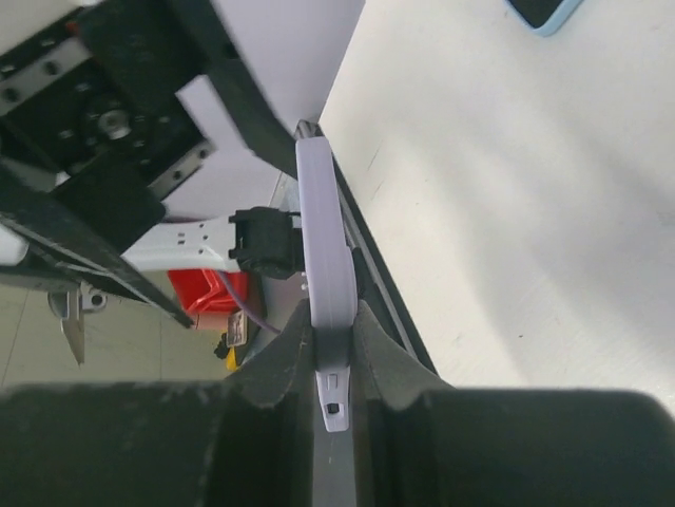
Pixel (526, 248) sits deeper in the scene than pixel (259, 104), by 0.112 m.
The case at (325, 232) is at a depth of 0.117 m.
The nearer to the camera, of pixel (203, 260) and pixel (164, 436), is pixel (164, 436).
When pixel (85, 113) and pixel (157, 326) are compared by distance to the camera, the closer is pixel (85, 113).
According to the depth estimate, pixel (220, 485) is 0.038 m from the camera.
